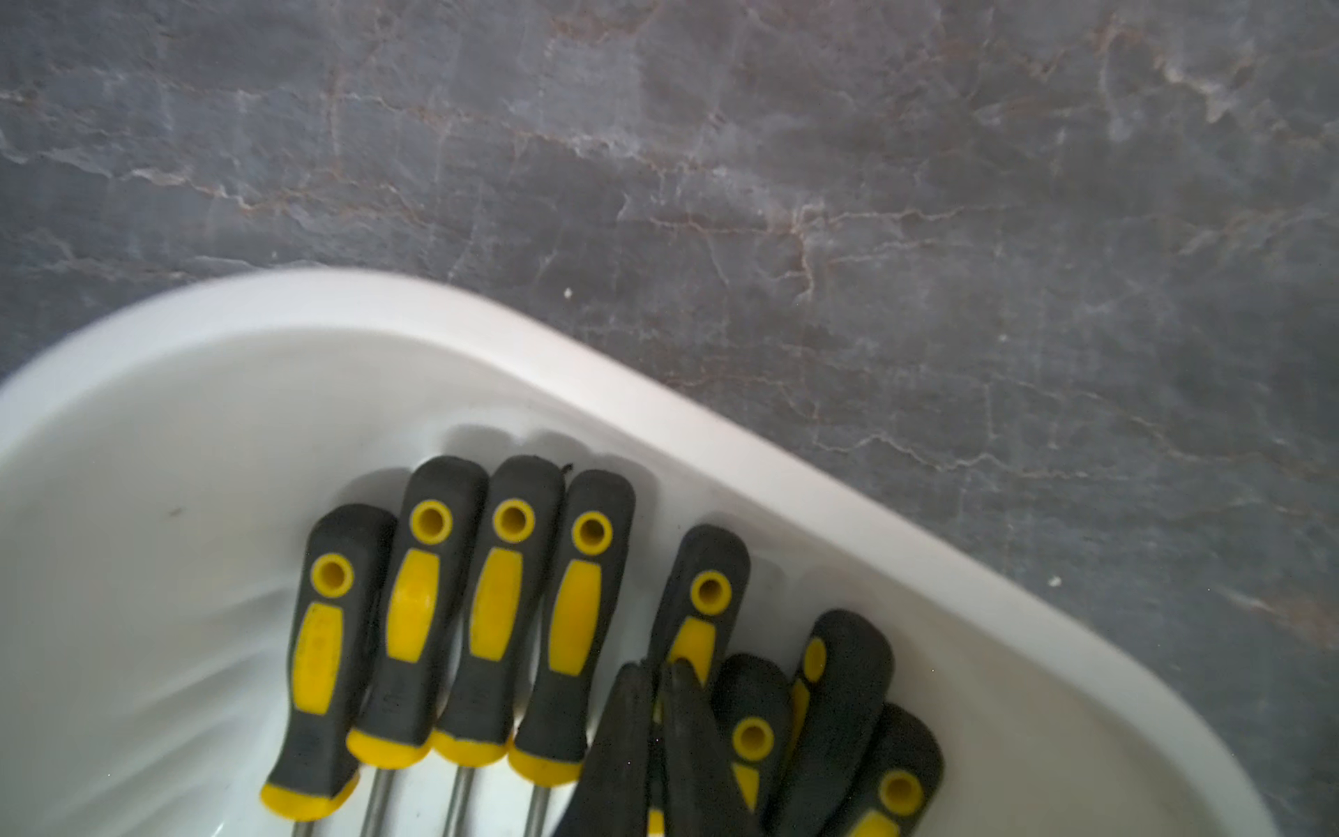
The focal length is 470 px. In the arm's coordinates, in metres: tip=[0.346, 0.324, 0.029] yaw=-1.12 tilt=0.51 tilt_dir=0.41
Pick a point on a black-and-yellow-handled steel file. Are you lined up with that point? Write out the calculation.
Black-and-yellow-handled steel file: at (314, 777)
Where the gripper would land: (659, 683)
Offset right in the image ≈ -0.071 m
Offset up in the image ≈ -0.020 m
Image right, in the arm's axes = (cos(yaw), sin(yaw)) = (cos(-1.12), sin(-1.12)) = (0.436, -0.900)
Image up, in the arm's axes = (-sin(yaw), cos(yaw)) = (0.900, 0.436)
Move = offset right * image right + offset up * image up = -0.071 * (0.436, -0.900) + (-0.020) * (0.900, 0.436) = (-0.049, 0.055) m
Target = tip + move = (0.346, 0.324) + (-0.049, 0.055) = (0.297, 0.379) m
Length of the move = sqrt((-0.049)^2 + 0.055^2) = 0.074 m
Lined up (within 0.02 m)? 0.074 >= 0.02, so no
